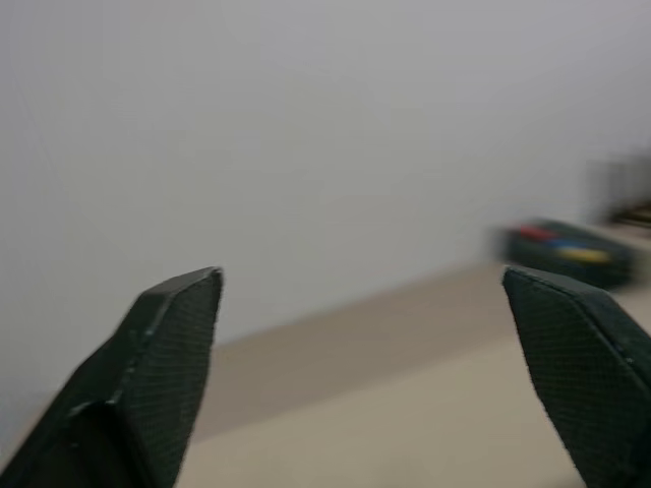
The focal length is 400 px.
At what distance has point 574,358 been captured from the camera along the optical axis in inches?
2.88

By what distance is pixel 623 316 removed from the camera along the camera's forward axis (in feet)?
0.223

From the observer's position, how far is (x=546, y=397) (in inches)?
3.33

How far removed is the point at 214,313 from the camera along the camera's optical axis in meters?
0.098

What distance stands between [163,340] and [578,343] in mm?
73

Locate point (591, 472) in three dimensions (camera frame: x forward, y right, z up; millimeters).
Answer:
(70, 47, -40)

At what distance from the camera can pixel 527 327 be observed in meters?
0.092

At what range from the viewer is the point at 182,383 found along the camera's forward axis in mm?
75

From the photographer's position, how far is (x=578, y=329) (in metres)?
0.071

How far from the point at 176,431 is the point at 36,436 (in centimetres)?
2.3

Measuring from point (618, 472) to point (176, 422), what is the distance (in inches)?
2.95

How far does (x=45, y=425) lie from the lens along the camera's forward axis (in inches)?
2.20

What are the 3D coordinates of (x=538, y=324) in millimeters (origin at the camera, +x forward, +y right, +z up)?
(87, 46, -17)

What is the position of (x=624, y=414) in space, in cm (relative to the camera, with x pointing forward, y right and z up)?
(6.1, 4.6, -2.6)

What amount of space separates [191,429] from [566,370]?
0.075 metres

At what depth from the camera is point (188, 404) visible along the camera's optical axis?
8.0 centimetres
